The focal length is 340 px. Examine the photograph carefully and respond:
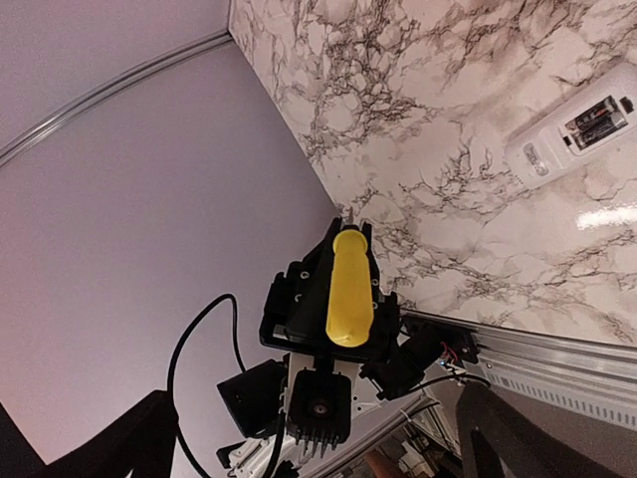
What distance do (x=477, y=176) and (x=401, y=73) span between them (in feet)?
0.44

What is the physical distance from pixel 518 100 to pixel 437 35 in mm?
94

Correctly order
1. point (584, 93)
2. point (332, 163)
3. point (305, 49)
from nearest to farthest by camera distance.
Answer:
point (584, 93)
point (305, 49)
point (332, 163)

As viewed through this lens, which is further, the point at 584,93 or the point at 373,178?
the point at 373,178

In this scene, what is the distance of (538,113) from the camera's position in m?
0.22

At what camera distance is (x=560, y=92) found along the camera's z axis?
0.620 ft

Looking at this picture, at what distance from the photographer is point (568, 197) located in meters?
0.23

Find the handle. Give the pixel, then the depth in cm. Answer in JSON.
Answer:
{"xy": [343, 289], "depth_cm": 13.2}

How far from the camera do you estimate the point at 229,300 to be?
2.263 ft

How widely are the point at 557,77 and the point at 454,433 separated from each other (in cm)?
86.8

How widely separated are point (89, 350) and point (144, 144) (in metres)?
0.46

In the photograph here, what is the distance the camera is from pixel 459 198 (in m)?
0.36

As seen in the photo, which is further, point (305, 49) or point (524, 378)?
point (305, 49)

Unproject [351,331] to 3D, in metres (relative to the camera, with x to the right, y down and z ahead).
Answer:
(0.014, 0.033, 0.115)

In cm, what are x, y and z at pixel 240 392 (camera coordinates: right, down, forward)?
(-5.9, 13.2, 26.5)

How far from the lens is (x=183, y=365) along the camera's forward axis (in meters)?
0.65

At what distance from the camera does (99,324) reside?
2.023 ft

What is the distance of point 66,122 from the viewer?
0.62 meters
